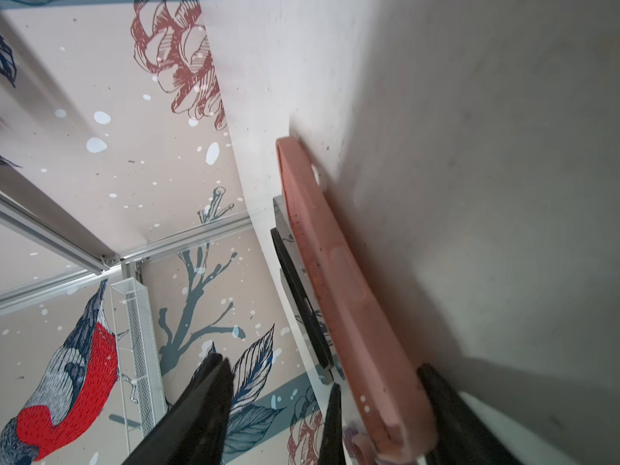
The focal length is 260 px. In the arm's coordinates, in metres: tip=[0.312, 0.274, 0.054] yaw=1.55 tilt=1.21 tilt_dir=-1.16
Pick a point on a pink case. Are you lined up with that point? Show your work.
Pink case: at (395, 410)
Where the gripper would land if lowered vertically: (408, 333)
Error right in the picture ≈ 0.019 m, ignoring height (the point only appears left of the landing spot because of the viewpoint)
Error up in the picture ≈ 0.016 m, ignoring height (the point only appears below the landing spot because of the viewpoint)
Picture right, in the arm's axes = (cos(yaw), sin(yaw)) = (cos(1.55), sin(1.55)) = (0.021, 1.000)
Picture up, in the arm's axes = (-sin(yaw), cos(yaw)) = (-1.000, 0.021)
Move = error right × picture right + error up × picture up = 0.019 × (0.021, 1.000) + 0.016 × (-1.000, 0.021) = (-0.016, 0.019) m
Goal = tip + move = (0.312, 0.274) + (-0.016, 0.019) = (0.296, 0.293) m
Distance to move = √((-0.016)² + 0.019²) = 0.025 m
Lined up (within 0.02 m)? 0.025 ≥ 0.02, so no
